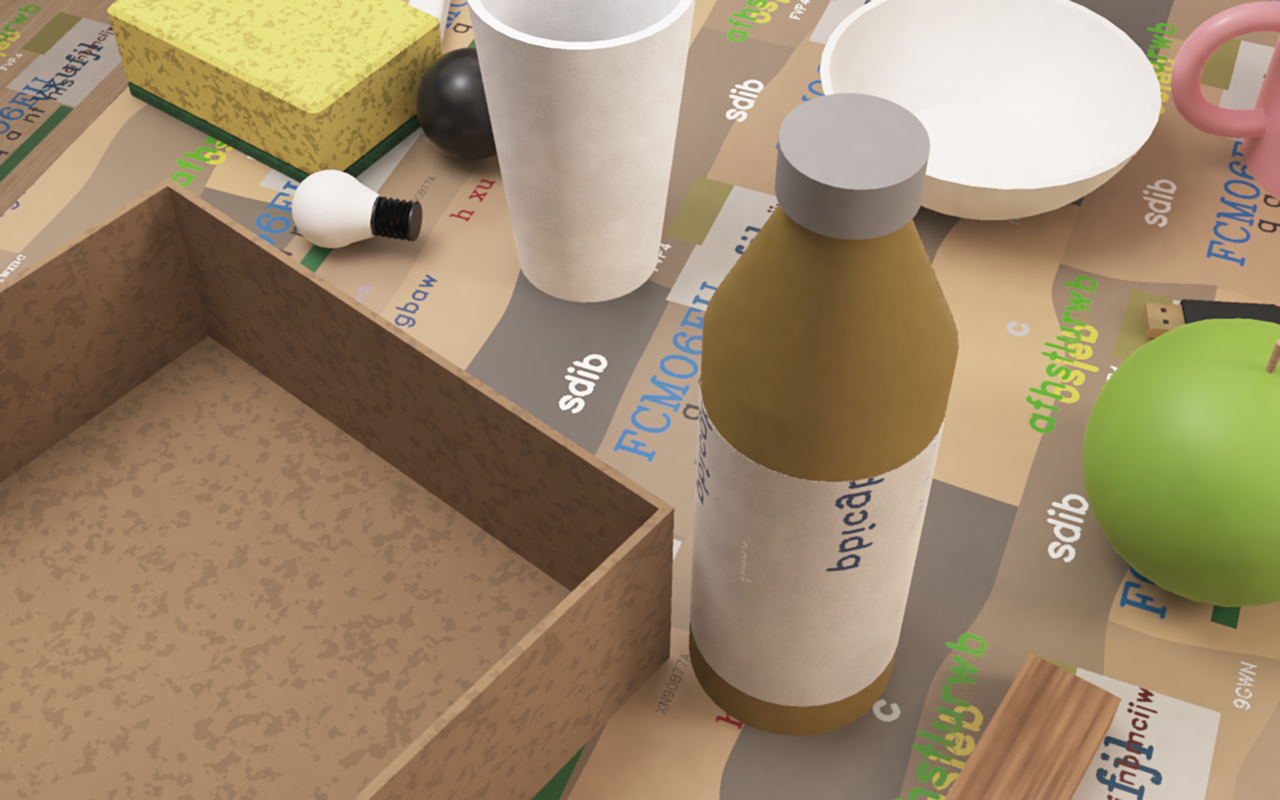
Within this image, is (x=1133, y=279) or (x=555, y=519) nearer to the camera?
(x=555, y=519)

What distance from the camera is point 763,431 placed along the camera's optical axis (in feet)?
1.181

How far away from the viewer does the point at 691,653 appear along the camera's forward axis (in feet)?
1.498

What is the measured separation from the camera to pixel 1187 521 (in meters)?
0.431

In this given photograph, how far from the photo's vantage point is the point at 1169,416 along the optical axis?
0.434 meters

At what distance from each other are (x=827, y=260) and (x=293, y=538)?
0.701 feet

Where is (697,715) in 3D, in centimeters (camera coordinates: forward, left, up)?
(44.9, -1.5, -8.5)

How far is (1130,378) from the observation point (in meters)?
0.451

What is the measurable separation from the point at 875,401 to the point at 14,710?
25.1 centimetres

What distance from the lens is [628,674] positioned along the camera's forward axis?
44.3cm

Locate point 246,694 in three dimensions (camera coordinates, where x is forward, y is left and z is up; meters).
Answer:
(0.449, 0.106, -0.079)

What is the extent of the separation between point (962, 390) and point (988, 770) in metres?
0.144

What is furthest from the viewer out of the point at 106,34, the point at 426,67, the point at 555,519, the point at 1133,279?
the point at 106,34

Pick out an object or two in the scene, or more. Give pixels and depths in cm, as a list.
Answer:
- sponge (283, 74): 57.2 cm
- bowl (1002, 96): 61.7 cm

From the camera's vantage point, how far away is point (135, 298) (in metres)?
0.505

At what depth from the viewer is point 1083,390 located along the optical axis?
0.529 m

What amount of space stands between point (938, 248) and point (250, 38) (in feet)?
0.824

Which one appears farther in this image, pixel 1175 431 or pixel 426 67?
pixel 426 67
